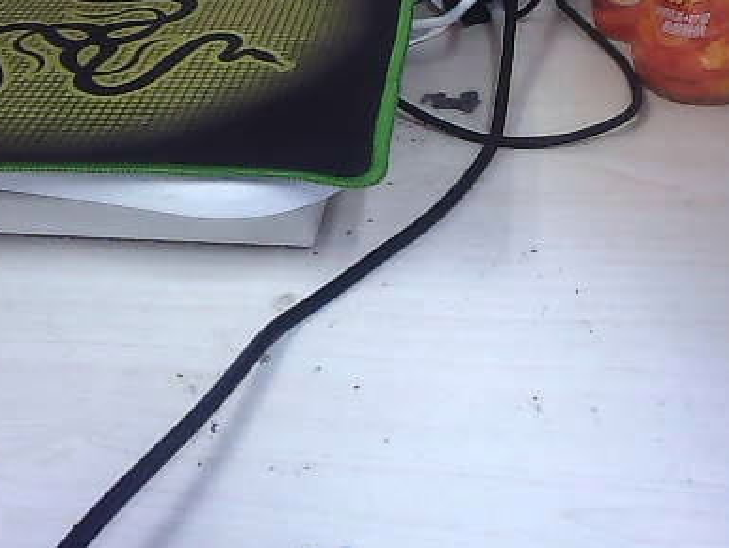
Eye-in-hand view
real distance the point at (718, 464) to the point at (85, 155) = 0.227 m.
real distance the point at (488, 153) to the point at (618, 243) = 0.079 m.
real distance the point at (6, 360) to the point at (345, 128) = 0.145 m.
camera-to-point at (718, 464) distance = 0.264 m.
the point at (6, 360) depth = 0.312 m.
range to the point at (488, 153) = 0.390 m.
larger camera distance the point at (618, 243) or the point at (85, 155) = The point at (618, 243).
depth at the point at (345, 128) = 0.295 m.
